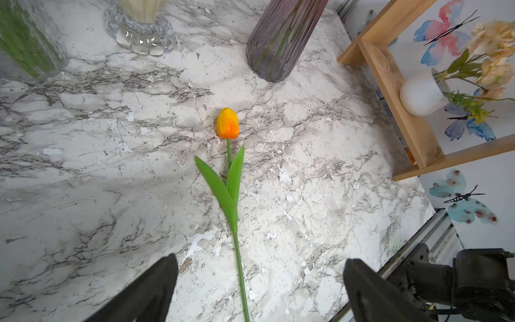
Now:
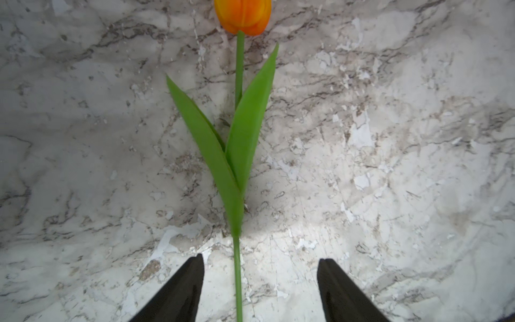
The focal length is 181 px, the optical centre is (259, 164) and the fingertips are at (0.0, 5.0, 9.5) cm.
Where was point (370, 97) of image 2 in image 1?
[284, 159]
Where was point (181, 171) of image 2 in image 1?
[202, 201]
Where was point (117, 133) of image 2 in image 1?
[168, 185]
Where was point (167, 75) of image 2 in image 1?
[195, 156]
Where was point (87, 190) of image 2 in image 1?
[150, 217]
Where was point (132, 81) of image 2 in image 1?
[177, 160]
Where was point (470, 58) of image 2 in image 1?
[318, 142]
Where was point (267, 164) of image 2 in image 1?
[244, 194]
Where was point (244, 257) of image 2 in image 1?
[240, 248]
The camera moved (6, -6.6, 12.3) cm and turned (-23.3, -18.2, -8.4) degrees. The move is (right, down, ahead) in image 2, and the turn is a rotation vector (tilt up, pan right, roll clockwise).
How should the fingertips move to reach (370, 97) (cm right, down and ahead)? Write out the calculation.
In image 1: (284, 159)
Lens distortion: small
Without the rotation = (284, 159) rotated by (23.3, 18.2, 8.4) degrees = (361, 84)
Parallax in y = 84 − 97 = -13 px
Pixels from centre = 84 − 164 = -80 px
Depth = (focal length × move down − pixels from centre × move ahead) ÷ parallax = (181 × (-6.6) − (-80) × 12.3) ÷ (-13) = (-1194.6 − (-984)) ÷ (-13) = -210.6 ÷ (-13) = 16.2 cm
Right of the camera ≈ 9.9 cm
Down from the camera ≈ -5.6 cm
Offset = (right, down, depth) − fingertips = (9.9, -5.6, 16.2) − (0.0, 5.0, 9.5) = (9.9, -10.6, 6.7) cm
Would the fingertips close on that exact spot? no
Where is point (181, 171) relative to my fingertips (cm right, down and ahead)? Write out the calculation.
In image 1: (202, 201)
Lens distortion: small
Without the rotation = (202, 201) rotated by (23.3, 18.2, 8.4) degrees = (262, 122)
Parallax in x = 262 − 181 = 81 px
Pixels from centre = 262 − 259 = 3 px
Depth = (focal length × move right − pixels from centre × move ahead) ÷ parallax = (181 × 6 − 3 × 12.3) ÷ 81 = (1086 − 36.9) ÷ 81 = 1049.1 ÷ 81 = 13.0 cm
Right of the camera = (x − centre x) × depth ÷ focal length = (181 − 259) × 13.0 ÷ 181 = -5.6 cm
Down from the camera = (y − centre y) × depth ÷ focal length = (171 − 164) × 13.0 ÷ 181 = 0.5 cm
Offset = (right, down, depth) − fingertips = (-5.6, 0.5, 13.0) − (0.0, 5.0, 9.5) = (-5.6, -4.5, 3.5) cm
Would the fingertips close on that exact spot? no
